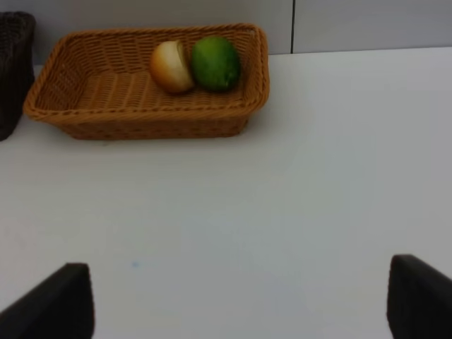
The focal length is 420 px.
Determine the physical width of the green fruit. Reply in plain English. 2.4 in, roughly.
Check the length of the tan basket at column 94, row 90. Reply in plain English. It measures roughly 10.9 in.
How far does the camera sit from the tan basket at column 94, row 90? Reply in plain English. About 23.0 in from the camera.
